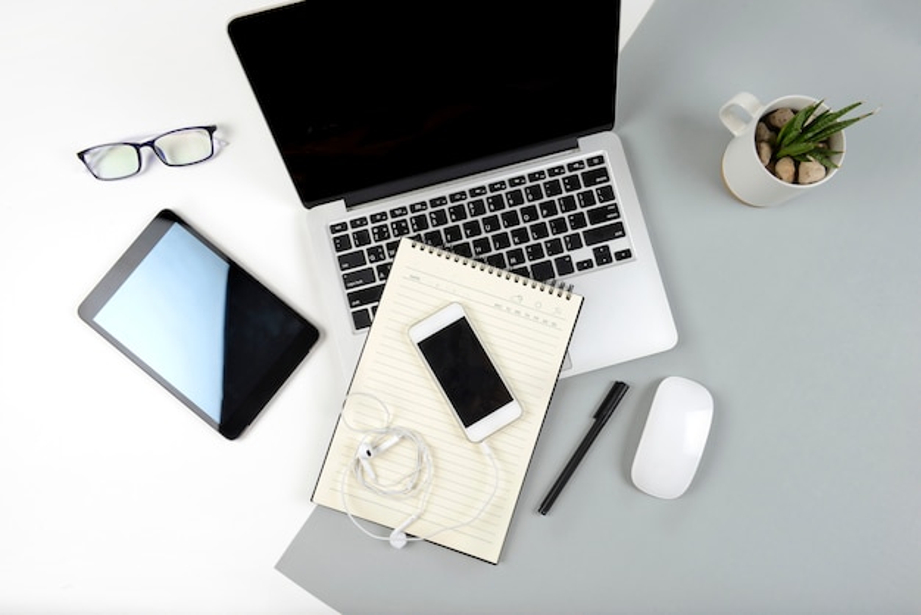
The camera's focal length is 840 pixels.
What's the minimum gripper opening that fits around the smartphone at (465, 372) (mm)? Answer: 52 millimetres
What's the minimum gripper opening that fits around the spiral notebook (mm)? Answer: 175 millimetres
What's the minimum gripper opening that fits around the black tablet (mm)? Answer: 134 millimetres
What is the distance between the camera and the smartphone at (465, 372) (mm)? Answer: 761 millimetres
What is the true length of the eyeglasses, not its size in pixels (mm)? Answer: 132 millimetres
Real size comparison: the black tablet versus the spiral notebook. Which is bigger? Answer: the spiral notebook
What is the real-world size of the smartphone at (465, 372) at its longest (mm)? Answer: 121 millimetres
